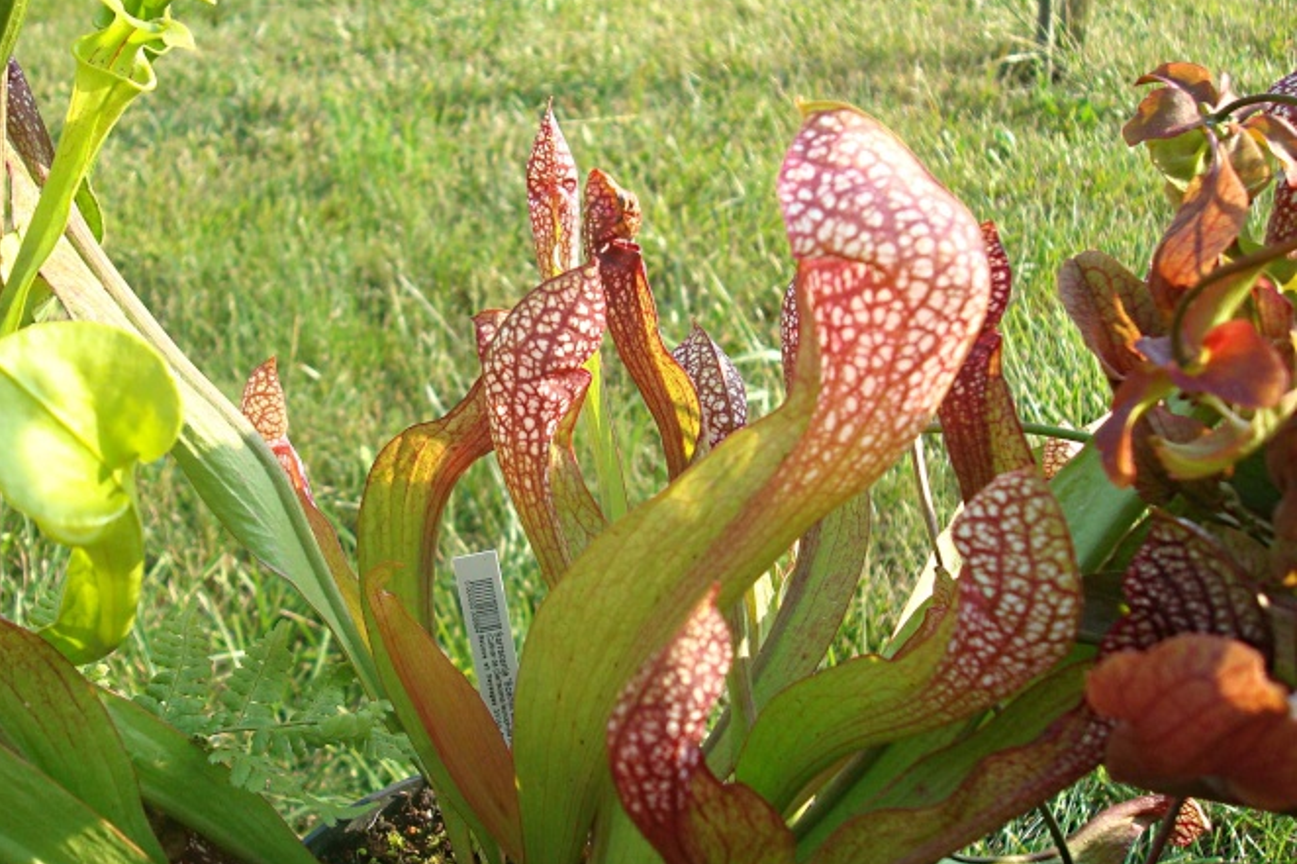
Need depth of the brown leaf at (1200, 230) from the camera. Give it in millimetres. Just the number. -> 696
At what distance from the camera does the plastic label tag appear? Give it in millimetres. Just the number. -> 855
What is the depth value of point (1274, 165)? Give it in millimetres. Just the number. -> 750
Need depth of point (1282, 788) from the camera. Give it in millimetres. Just the number. -> 601
